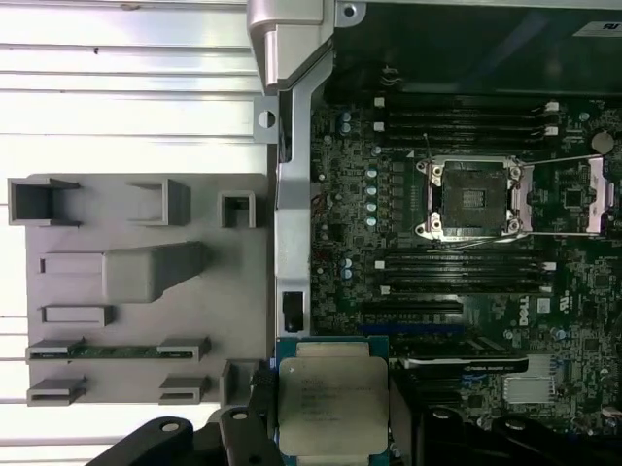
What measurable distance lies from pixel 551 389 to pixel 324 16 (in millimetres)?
360

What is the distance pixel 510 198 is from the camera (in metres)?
0.338

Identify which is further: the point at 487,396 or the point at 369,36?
the point at 487,396

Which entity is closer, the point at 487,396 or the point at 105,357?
the point at 105,357

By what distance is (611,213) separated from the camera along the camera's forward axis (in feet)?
1.134

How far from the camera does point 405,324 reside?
0.341 m

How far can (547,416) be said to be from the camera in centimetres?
35.1

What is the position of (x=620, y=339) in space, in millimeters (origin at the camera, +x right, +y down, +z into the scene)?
(285, 94, 350)

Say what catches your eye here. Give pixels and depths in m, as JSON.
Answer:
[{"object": "socket", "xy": [473, 199], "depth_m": 0.339}, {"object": "cpu", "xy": [332, 403], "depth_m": 0.145}, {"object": "tray", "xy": [146, 281], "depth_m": 0.206}, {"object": "case wall", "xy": [289, 195], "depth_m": 0.191}]

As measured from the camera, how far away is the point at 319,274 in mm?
339

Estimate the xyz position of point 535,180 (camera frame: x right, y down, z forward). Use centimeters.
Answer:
(20.2, -5.2, 34.3)

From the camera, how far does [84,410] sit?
0.352m

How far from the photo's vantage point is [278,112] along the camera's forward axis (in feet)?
0.653

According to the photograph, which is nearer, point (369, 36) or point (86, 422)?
point (369, 36)

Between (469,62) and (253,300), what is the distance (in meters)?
0.258

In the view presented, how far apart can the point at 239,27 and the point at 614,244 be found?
15.48 inches

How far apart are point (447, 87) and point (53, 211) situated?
0.362 meters

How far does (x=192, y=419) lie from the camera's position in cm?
35.8
